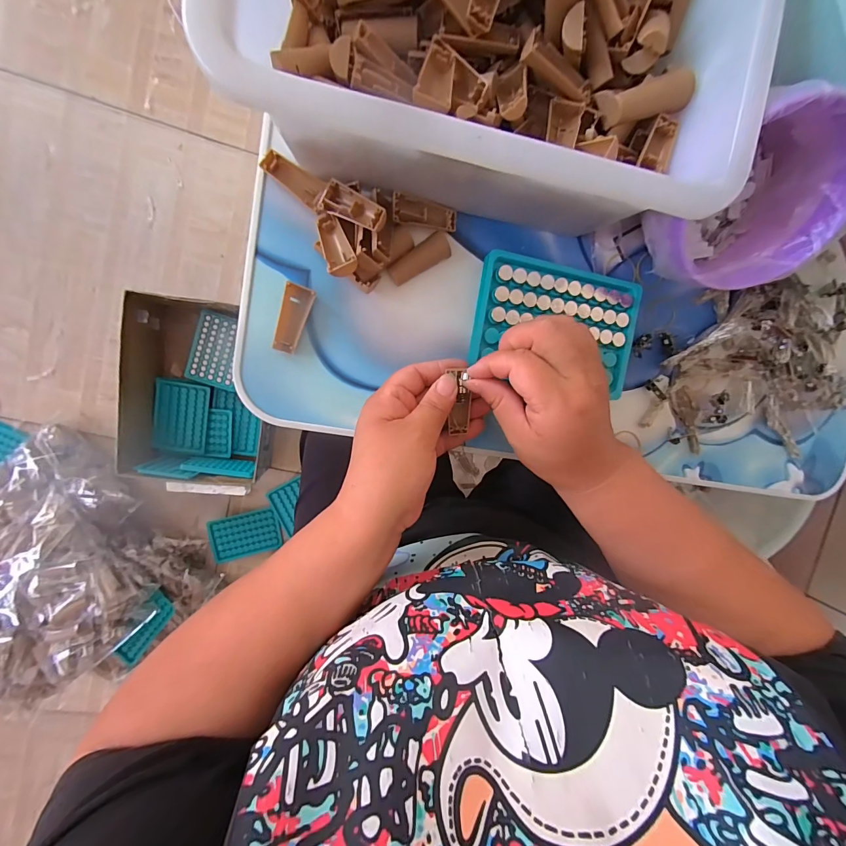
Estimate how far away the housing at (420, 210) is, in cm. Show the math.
Edge pixels: (392, 207), (456, 222)
Actual span ≈ 5.0 cm
Span in the image = √((456 - 392)² + (222 - 207)²) = 66 px
Focal length ≈ 380 px
Depth = focal length · actual span / span in the image = 380 · 5.0 / 66 = 28.8 cm
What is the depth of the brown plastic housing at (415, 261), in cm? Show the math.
Edge pixels: (391, 280), (448, 240)
Actual span ≈ 5.4 cm
Span in the image = √((448 - 391)² + (280 - 240)²) = 70 px
Depth = focal length · actual span / span in the image = 380 · 5.4 / 70 = 29.3 cm
